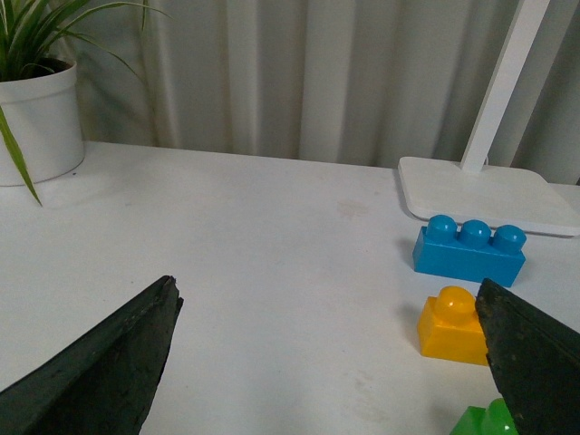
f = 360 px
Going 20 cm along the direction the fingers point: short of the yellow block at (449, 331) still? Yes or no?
No.

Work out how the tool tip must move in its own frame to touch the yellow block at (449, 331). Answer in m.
Right: 0.111 m, then down: 0.139 m, then forward: 0.114 m.

